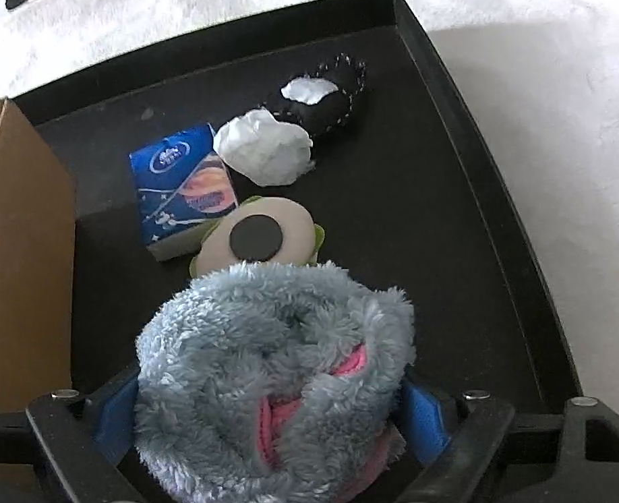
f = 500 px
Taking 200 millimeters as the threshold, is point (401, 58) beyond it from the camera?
yes
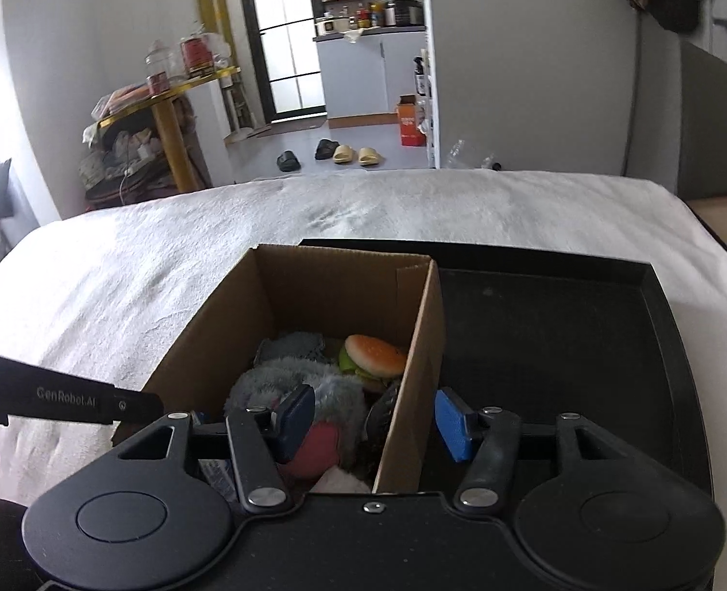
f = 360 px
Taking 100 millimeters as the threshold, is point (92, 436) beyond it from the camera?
yes
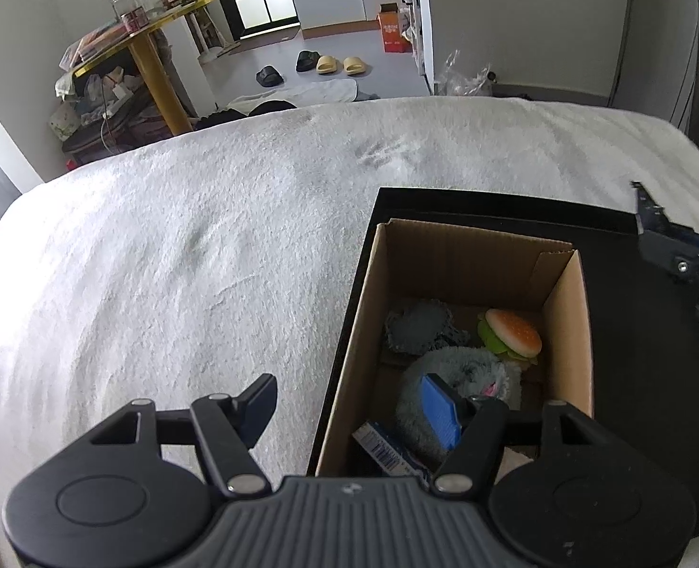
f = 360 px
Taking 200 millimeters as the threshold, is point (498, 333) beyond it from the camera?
yes
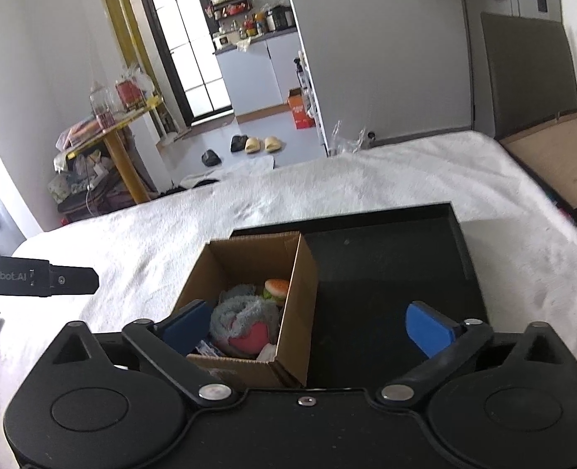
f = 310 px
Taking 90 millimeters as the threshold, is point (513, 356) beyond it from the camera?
no
